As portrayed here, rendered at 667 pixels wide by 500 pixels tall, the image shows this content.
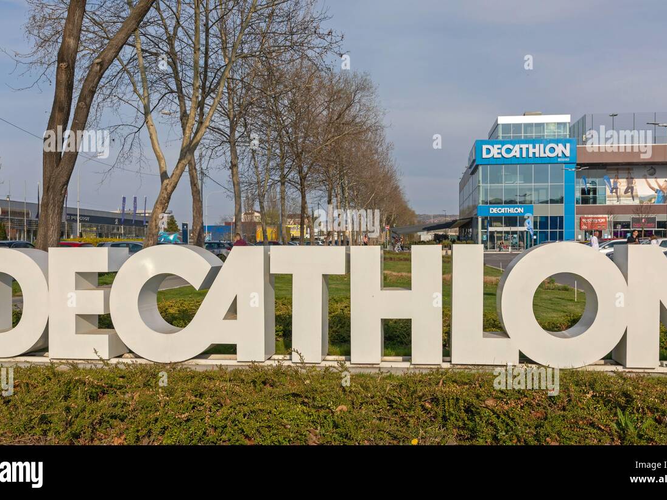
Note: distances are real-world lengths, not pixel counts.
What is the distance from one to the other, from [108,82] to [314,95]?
8.18m

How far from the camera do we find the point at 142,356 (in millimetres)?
7531

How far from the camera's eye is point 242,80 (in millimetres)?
16940

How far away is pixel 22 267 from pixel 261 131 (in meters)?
17.3

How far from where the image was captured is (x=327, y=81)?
1061 inches

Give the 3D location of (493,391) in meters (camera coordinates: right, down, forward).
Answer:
(1.56, 1.38, 5.59)

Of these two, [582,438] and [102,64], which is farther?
[102,64]

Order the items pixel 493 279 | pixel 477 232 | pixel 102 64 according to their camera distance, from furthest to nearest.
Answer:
pixel 477 232
pixel 493 279
pixel 102 64

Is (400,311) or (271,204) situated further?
(271,204)

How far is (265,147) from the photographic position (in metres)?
26.0

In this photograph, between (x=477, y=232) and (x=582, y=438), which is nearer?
(x=582, y=438)

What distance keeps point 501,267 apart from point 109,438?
1013 inches

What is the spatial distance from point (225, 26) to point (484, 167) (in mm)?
38876

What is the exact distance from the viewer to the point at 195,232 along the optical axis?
73.8 feet

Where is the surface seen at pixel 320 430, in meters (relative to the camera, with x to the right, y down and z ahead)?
(-0.11, 1.59, 5.06)

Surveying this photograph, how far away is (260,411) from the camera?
5.29 meters

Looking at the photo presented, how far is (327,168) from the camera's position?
25.5 metres

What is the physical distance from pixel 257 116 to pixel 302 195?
153 inches

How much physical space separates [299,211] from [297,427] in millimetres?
48852

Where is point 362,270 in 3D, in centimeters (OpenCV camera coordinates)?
(36, 26, 724)

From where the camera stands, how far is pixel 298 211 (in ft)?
168

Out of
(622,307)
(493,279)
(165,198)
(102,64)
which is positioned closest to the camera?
(622,307)

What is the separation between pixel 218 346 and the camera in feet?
29.6
